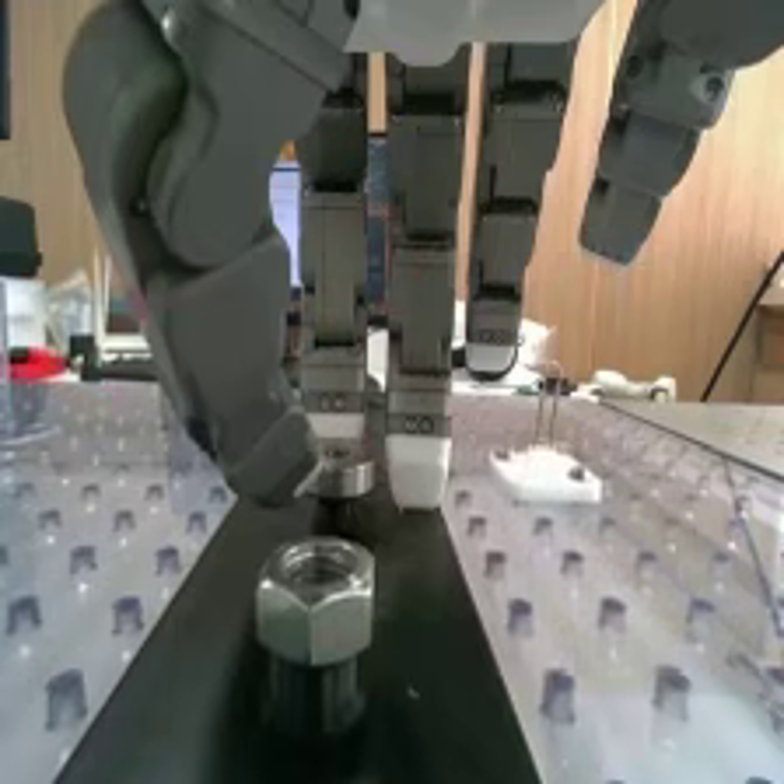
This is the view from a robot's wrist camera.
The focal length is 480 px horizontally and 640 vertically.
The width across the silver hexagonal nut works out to 1.8 cm.
